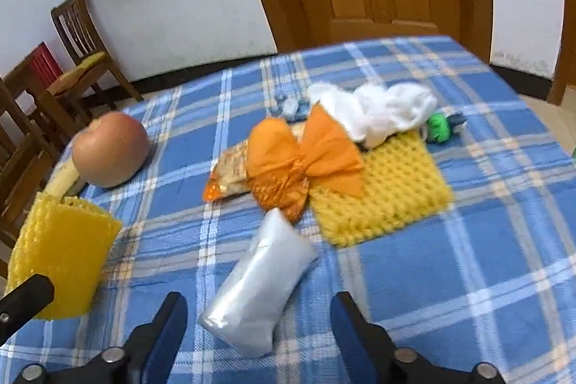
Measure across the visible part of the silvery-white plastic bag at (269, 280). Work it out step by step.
Physical size ≈ 6.4 cm
Edge pixels: (228, 345), (300, 234)
Size in the image = sqrt((300 - 228)^2 + (345 - 234)^2) = 132 px
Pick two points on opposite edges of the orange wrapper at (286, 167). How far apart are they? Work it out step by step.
Physical size ≈ 6.5 cm
Edge pixels: (246, 183), (353, 142)
Size in the image = sqrt((353 - 246)^2 + (183 - 142)^2) = 115 px
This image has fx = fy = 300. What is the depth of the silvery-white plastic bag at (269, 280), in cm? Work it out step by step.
Depth = focal length * physical size / size in the image = 300 * 6.4 / 132 = 14.5 cm
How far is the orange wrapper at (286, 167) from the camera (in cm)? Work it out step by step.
Depth = focal length * physical size / size in the image = 300 * 6.5 / 115 = 17.0 cm
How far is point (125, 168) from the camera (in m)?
0.241
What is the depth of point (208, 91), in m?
0.313
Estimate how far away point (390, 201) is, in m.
0.152
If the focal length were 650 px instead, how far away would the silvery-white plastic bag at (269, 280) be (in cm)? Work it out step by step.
Depth = focal length * physical size / size in the image = 650 * 6.4 / 132 = 31.5 cm
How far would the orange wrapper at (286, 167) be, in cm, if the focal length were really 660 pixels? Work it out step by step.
Depth = focal length * physical size / size in the image = 660 * 6.5 / 115 = 37.3 cm
